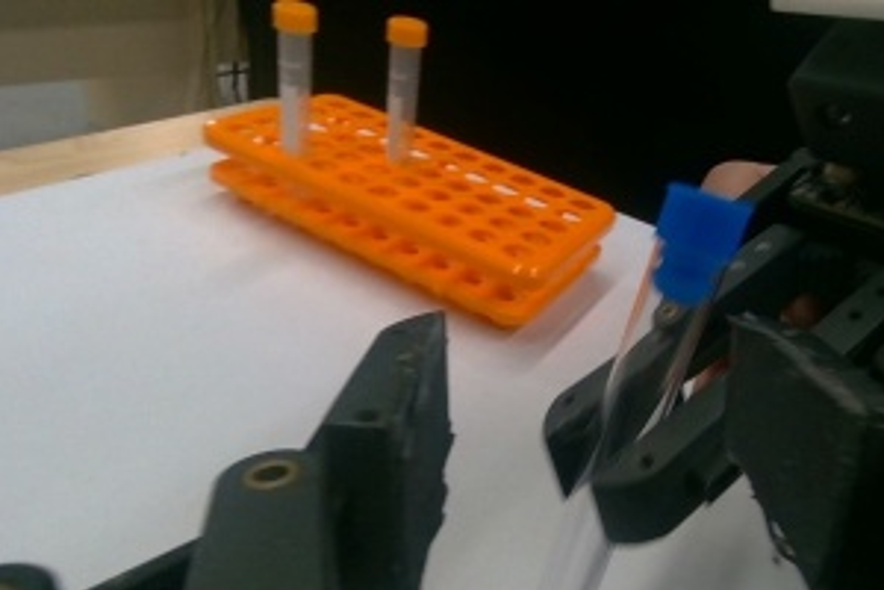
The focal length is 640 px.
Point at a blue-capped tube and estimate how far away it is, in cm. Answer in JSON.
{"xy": [705, 219], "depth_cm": 11.5}
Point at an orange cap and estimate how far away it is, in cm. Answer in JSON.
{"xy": [414, 33], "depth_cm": 35.1}
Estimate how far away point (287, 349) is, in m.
0.317
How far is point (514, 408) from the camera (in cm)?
31.6
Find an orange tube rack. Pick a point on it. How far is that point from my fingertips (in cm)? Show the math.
Where the fingertips would meet: at (578, 396), depth ≈ 11.4 cm
Orange tube rack: at (458, 219), depth ≈ 36.0 cm
Ahead = object depth − fingertip depth = 36.0 − 11.4 = 24.6 cm
Right of the fingertips ≈ -4.6 cm
Down from the fingertips ≈ -8.3 cm
Distance = √(ahead² + right² + down²) = √(24.6² + (-4.6)² + (-8.3)²) = 26.4 cm
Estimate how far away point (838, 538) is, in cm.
7.7
